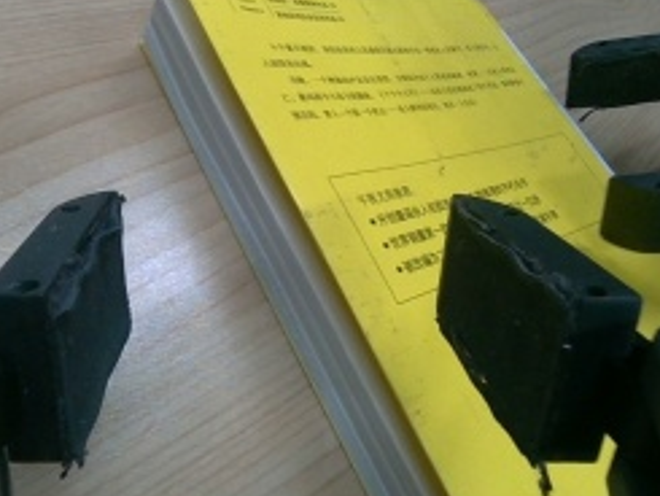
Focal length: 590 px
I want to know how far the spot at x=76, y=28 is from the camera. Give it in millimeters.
159 mm
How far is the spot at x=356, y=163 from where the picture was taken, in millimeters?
151 mm
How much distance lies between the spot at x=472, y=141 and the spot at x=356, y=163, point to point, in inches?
2.1 in
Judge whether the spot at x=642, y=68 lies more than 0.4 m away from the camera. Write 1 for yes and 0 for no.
0
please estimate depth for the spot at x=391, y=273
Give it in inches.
5.4 in
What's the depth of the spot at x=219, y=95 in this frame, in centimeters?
14.6 cm
